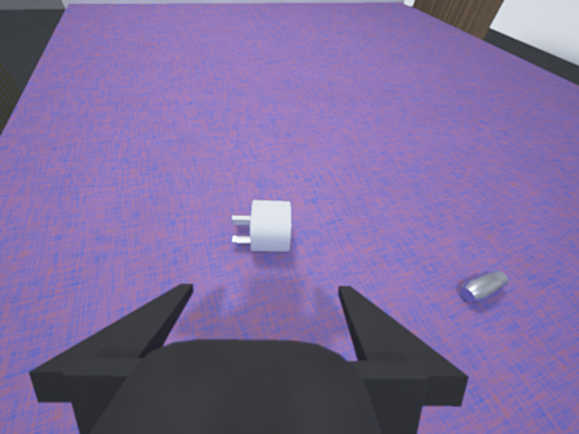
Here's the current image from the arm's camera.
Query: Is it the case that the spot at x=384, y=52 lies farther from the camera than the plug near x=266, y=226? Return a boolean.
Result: True
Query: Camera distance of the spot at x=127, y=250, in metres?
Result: 0.258 metres.
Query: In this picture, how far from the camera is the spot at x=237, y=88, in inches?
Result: 19.0 inches.
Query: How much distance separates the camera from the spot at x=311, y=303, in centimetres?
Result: 23.7 centimetres.
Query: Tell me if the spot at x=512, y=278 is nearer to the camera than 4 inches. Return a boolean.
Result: False
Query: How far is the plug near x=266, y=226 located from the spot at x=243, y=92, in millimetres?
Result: 330 millimetres.
